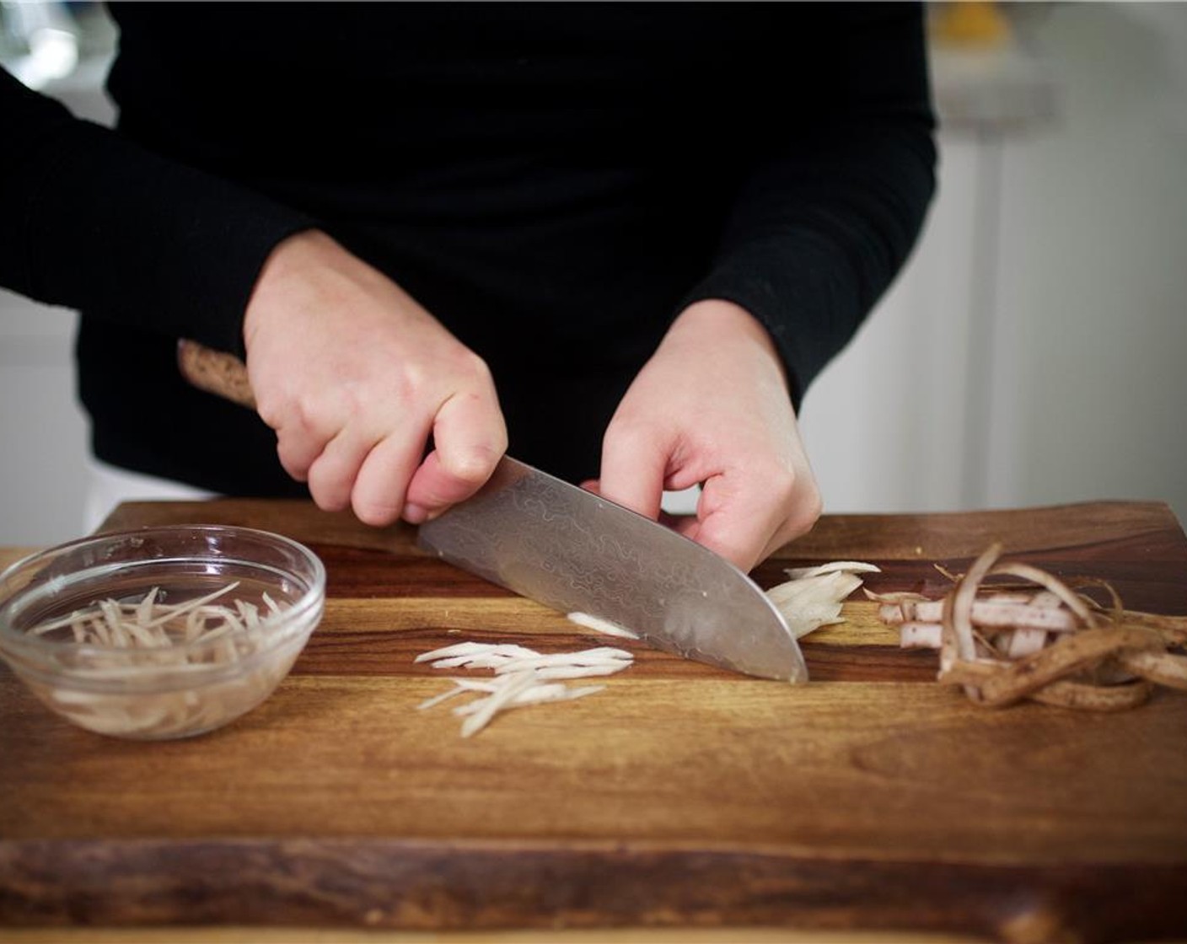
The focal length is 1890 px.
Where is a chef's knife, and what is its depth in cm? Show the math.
Position in the image: (587, 555)
Edges: (178, 360), (805, 668)
Apparent span = √((805 - 178)² + (668 - 360)²) = 699 px
Physical span ≈ 28.0 cm
Depth = focal length × physical span / apparent span = 1890 × 28.0 / 699 = 75.7 cm
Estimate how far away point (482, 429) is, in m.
0.75
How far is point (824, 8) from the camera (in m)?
0.94
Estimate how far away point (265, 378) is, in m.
0.78
